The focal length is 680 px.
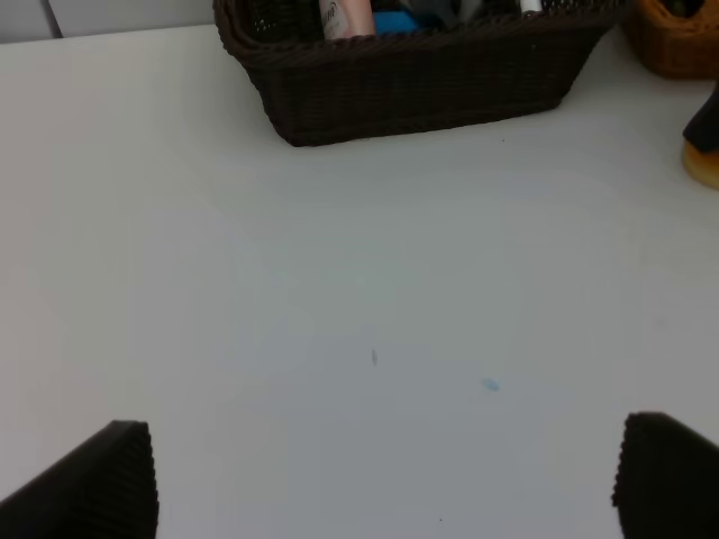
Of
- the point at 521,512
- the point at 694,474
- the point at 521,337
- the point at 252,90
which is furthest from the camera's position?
the point at 252,90

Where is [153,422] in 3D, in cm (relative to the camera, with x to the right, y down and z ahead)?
(-12.5, 8.8, 40.5)

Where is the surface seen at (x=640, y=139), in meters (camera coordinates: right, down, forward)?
(0.223, -0.109, 0.557)

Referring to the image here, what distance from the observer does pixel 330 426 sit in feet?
1.33

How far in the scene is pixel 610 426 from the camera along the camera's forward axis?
40.9 centimetres

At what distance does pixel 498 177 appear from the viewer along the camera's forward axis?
20.83 inches

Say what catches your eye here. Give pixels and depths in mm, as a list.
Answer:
- dark basket [416,79]: 501 mm

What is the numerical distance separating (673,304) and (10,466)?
1.388ft

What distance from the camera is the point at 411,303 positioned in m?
0.46

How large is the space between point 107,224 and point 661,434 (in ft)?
1.49

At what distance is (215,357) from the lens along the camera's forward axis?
1.416ft

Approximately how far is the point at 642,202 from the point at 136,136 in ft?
1.30

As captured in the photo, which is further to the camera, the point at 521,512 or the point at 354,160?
the point at 354,160

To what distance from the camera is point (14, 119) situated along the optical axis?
556mm

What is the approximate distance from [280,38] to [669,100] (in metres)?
0.34

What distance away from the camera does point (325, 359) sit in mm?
432

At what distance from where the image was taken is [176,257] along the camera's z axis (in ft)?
1.57

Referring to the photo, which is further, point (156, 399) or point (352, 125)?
point (352, 125)
